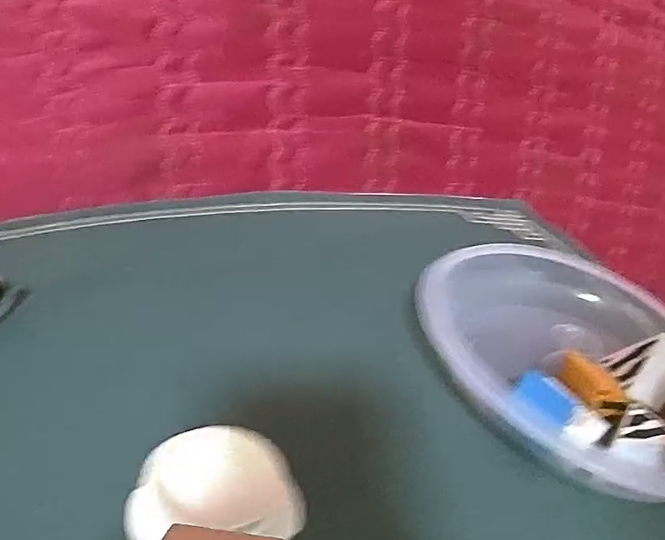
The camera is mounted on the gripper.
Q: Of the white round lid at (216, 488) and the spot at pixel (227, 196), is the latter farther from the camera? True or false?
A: true
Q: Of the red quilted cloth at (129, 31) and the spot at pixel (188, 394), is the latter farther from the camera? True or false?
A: false
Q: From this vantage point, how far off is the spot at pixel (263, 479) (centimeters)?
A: 17.8 centimeters
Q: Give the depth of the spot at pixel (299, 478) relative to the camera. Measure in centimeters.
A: 20.9 centimeters
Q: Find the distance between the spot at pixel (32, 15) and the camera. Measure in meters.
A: 0.366 meters
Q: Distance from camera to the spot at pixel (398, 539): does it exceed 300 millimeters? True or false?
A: false
